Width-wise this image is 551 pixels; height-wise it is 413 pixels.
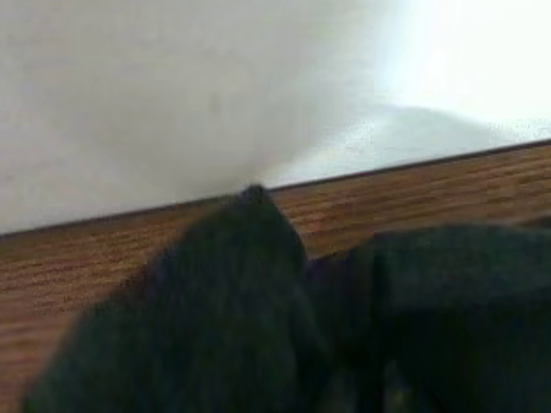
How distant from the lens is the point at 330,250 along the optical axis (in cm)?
12.2

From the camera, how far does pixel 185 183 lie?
0.138 meters

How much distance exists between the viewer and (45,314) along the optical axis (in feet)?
0.487

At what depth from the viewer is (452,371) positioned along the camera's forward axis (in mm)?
104

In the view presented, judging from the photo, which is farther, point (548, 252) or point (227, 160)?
point (227, 160)

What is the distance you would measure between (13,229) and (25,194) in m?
0.017

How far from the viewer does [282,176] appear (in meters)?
0.131

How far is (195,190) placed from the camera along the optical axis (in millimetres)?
139

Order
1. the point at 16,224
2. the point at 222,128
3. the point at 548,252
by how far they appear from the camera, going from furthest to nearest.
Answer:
the point at 16,224, the point at 222,128, the point at 548,252

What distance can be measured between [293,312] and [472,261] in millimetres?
36

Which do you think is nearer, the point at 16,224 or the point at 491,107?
the point at 491,107

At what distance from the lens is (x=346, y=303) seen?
113 millimetres

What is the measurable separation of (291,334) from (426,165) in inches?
1.76

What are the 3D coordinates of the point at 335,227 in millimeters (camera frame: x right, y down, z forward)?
(13, 5, 124)

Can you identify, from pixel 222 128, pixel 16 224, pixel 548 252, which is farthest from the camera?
pixel 16 224

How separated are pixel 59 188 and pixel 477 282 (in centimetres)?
9.9

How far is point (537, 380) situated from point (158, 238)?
8.9 centimetres

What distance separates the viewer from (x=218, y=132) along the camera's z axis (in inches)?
4.90

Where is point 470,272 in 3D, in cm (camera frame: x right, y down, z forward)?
(3.7, 1.3, 10.5)

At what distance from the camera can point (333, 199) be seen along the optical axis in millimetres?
127

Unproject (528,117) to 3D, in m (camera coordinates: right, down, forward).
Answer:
(0.051, -0.018, 0.108)

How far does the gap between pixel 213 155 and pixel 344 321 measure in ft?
0.151

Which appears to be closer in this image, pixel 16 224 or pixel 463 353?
pixel 463 353
